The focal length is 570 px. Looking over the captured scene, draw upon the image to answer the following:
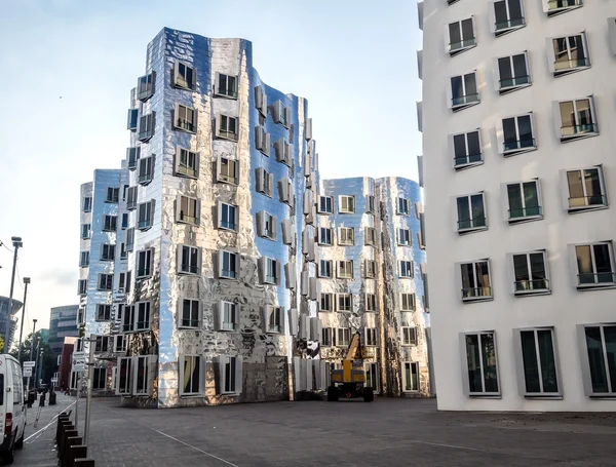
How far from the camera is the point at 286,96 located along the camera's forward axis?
48.1m

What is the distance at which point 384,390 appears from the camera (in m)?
55.8

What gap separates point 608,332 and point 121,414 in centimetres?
2268

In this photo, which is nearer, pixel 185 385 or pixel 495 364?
pixel 495 364

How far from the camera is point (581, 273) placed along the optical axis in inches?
923

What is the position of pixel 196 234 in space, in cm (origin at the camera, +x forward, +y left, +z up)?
(3656, 712, -7)

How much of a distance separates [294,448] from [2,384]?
666 cm

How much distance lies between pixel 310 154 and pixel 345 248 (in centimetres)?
1162

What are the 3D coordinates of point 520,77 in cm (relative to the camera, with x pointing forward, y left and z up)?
(2678, -993, 731)

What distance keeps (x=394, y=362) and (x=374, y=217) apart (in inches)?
611

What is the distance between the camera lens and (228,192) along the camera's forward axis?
3884cm

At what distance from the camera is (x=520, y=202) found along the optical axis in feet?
83.6

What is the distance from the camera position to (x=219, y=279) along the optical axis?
37000 millimetres

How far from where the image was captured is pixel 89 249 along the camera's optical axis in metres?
70.4

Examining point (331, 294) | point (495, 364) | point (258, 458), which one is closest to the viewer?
point (258, 458)

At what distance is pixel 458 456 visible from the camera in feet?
36.4

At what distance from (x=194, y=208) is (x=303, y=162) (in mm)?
16278

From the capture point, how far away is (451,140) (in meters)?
28.1

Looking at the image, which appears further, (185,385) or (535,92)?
(185,385)

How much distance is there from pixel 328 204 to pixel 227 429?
44.5m

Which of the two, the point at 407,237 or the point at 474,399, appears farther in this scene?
the point at 407,237

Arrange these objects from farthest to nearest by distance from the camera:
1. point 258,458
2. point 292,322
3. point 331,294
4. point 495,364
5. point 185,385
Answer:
point 331,294 > point 292,322 > point 185,385 > point 495,364 > point 258,458

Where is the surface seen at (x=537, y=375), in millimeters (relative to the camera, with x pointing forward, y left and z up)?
(23469, -9417, -5815)
